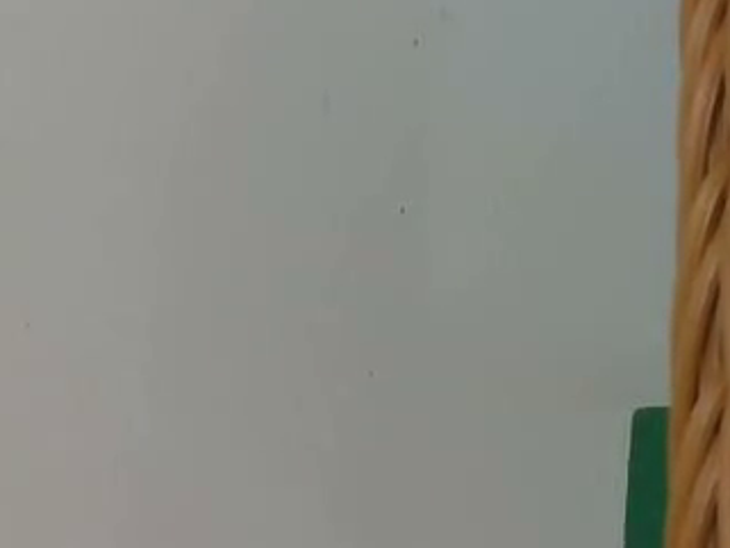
From the lens, the point at (x=153, y=283) is about 26.9 cm away.
The distance between the lens and the point at (x=417, y=326) is 29.6 cm.
Seen from the camera, the point at (x=587, y=258) lies at a depth of 31.9 cm.
The point at (x=444, y=358) sits 29.8 cm from the camera.
The point at (x=444, y=10) lies at roughly 30.9 cm from the camera.
The distance from the camera to the point at (x=310, y=458) is 28.1 cm.
Judging by eye, the point at (x=421, y=158) is 30.2 cm from the camera.
The distance of the point at (x=153, y=283) from the point at (x=310, y=458) is about 4.7 cm.
